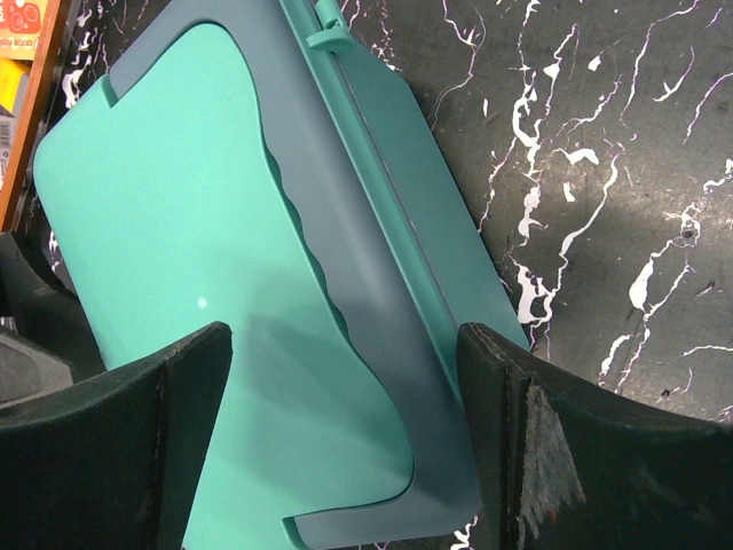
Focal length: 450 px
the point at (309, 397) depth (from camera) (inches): 6.1
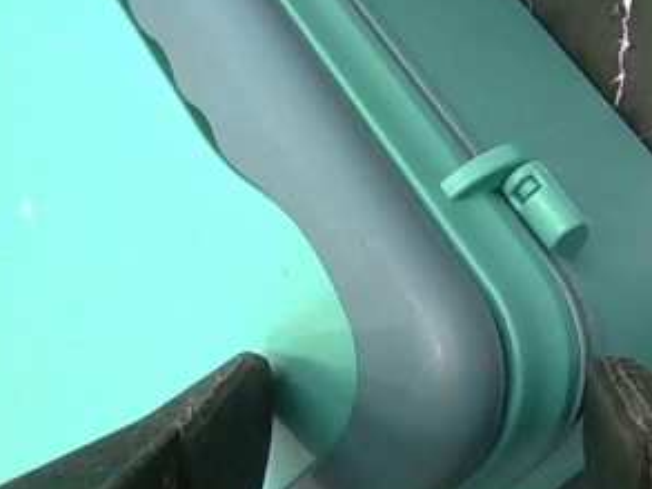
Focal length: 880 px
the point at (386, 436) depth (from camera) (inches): 5.3
